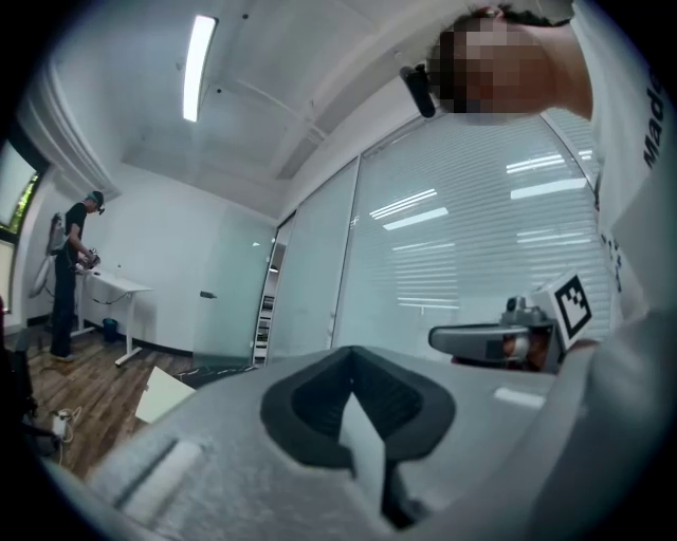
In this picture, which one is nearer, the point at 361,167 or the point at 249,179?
the point at 361,167

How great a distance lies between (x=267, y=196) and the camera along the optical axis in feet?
8.43

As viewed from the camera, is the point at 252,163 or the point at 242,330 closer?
the point at 242,330

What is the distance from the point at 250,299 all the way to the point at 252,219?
1247 millimetres

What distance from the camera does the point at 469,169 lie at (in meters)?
0.49

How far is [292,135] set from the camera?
180.4 cm

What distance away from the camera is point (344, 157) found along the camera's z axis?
1275 mm

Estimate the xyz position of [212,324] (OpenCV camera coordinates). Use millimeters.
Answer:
(-1805, 767, 1756)

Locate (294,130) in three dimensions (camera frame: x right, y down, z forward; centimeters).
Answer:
(-67.5, -189.0, 172.0)

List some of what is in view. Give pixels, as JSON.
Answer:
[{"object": "person", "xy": [73, 268]}]

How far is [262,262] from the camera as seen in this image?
2355 mm

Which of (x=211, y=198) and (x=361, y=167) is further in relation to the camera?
(x=211, y=198)

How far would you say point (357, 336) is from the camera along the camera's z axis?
27.78 inches

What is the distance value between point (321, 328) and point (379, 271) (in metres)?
0.49

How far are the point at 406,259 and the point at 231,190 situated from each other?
2890mm

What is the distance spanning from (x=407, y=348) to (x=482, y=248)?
42.5 centimetres

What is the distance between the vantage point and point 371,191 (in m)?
0.91

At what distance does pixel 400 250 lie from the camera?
66.1cm
